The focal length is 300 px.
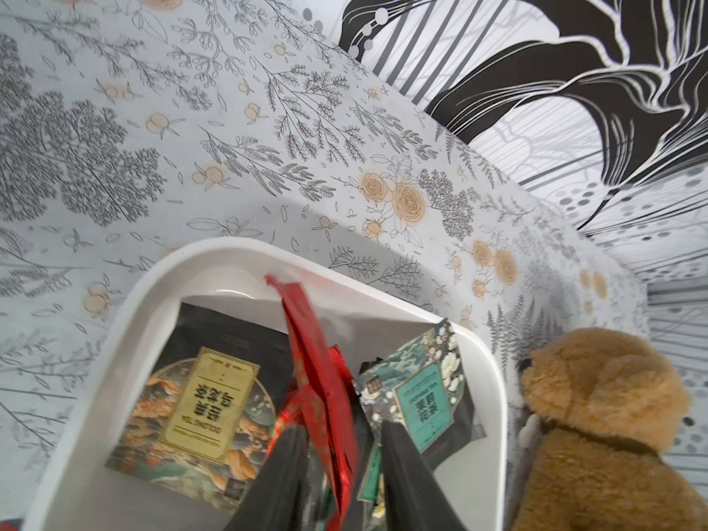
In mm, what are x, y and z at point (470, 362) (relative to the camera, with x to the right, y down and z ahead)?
(86, 68, 227)

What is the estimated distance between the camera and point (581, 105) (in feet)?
1.05

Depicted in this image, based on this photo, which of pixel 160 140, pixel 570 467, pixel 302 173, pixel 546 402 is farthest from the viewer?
pixel 546 402

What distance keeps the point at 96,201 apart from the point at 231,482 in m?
0.17

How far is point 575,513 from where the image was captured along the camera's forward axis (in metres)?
0.26

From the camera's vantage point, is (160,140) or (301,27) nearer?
(160,140)

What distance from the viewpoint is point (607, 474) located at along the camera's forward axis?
26.1cm

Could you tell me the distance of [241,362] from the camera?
17.2 cm

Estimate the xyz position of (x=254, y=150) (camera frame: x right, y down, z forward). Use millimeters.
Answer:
(-79, -85, 233)

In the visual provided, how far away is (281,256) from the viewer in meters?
0.16

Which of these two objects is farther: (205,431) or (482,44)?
(482,44)

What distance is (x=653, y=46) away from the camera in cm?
26.4

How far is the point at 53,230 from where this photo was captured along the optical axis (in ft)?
0.53

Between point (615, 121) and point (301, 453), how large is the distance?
0.42 m

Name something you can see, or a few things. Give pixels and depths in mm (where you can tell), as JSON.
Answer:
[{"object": "tan plush toy", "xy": [598, 413], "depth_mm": 274}, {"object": "red tea bag", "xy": [318, 382]}]

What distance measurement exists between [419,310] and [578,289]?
368 mm

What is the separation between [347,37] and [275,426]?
0.32 meters

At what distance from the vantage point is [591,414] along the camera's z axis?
11.03 inches
